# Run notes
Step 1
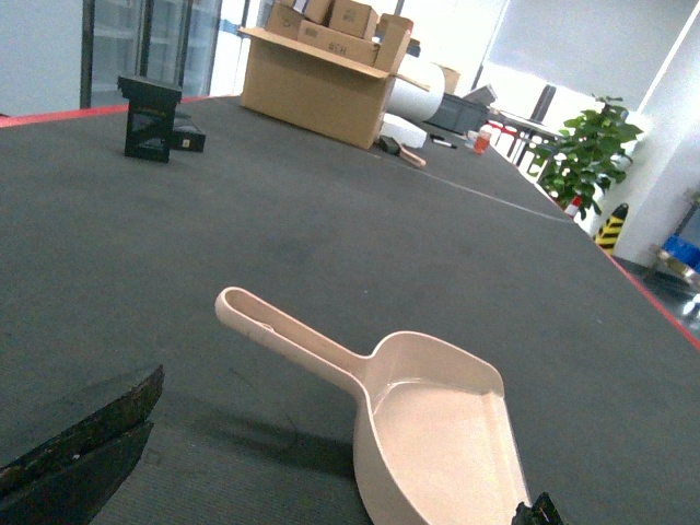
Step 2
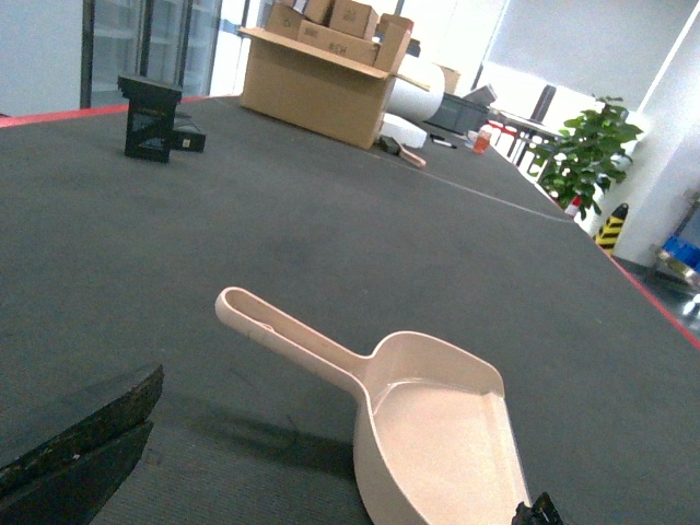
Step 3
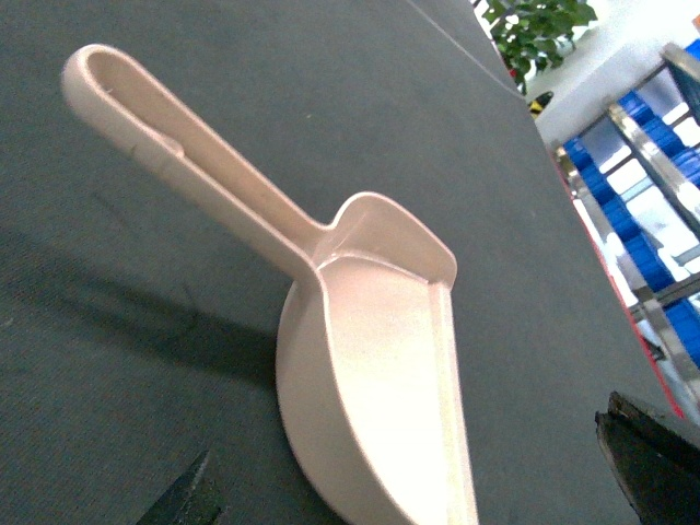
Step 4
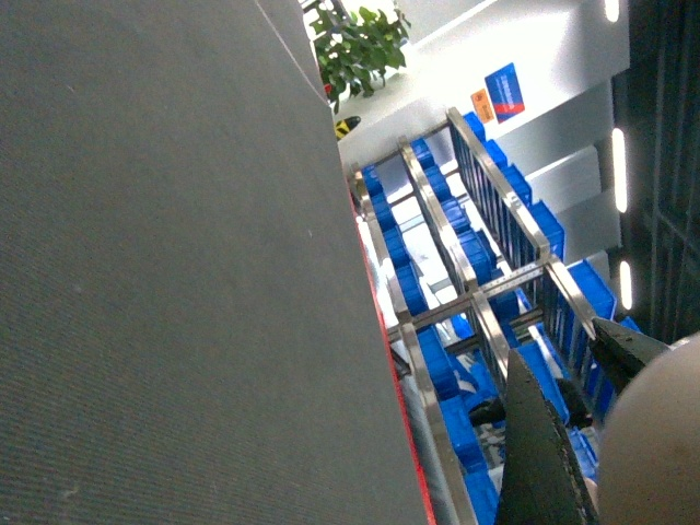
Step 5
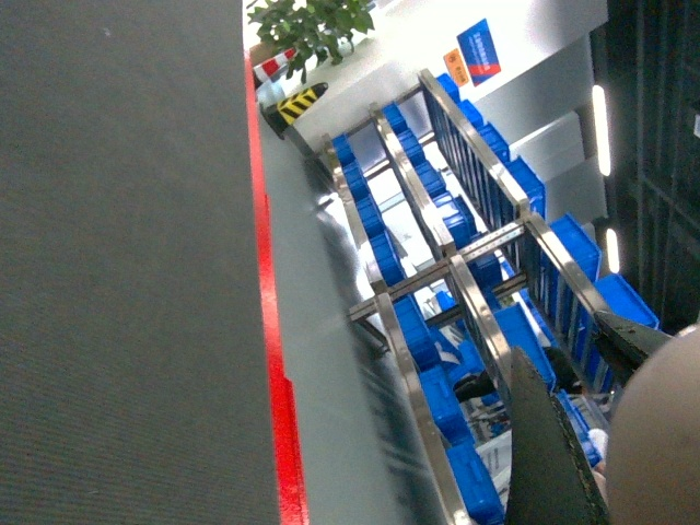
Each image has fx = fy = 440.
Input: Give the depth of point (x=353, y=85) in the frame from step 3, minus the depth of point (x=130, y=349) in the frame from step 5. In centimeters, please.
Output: 27.1 cm.
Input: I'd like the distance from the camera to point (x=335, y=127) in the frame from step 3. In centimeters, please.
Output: 45.7 cm.
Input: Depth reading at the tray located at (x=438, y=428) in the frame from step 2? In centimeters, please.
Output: 42.0 cm.
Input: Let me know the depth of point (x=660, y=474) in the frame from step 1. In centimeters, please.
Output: 48.3 cm.
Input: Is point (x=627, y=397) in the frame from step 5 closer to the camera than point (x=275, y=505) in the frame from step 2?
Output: Yes.
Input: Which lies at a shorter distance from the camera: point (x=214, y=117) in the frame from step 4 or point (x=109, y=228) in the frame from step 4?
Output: Point (x=109, y=228) in the frame from step 4.
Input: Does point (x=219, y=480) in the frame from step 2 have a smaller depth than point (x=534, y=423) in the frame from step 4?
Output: No.
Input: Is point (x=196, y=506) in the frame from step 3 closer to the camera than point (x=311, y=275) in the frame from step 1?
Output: Yes.
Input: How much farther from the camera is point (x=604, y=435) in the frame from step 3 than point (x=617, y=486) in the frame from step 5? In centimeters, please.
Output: 2.9 cm.
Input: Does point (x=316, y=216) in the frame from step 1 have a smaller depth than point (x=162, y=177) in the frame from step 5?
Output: No.
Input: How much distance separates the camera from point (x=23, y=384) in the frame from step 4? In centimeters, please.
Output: 18.5 cm.
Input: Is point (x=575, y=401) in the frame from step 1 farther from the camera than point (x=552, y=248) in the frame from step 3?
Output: No.
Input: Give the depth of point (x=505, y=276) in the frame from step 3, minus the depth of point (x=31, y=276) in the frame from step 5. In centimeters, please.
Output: 32.4 cm.
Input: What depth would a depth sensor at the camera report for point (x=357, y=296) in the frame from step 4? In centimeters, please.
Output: 68.2 cm.
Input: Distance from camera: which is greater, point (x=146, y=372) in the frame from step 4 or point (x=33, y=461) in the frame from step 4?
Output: Point (x=146, y=372) in the frame from step 4.
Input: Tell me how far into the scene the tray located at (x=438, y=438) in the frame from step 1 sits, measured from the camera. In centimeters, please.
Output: 41.0 cm.
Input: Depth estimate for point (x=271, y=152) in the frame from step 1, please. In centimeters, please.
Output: 116.1 cm.
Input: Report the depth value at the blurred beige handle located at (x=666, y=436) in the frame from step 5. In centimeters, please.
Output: 6.9 cm.
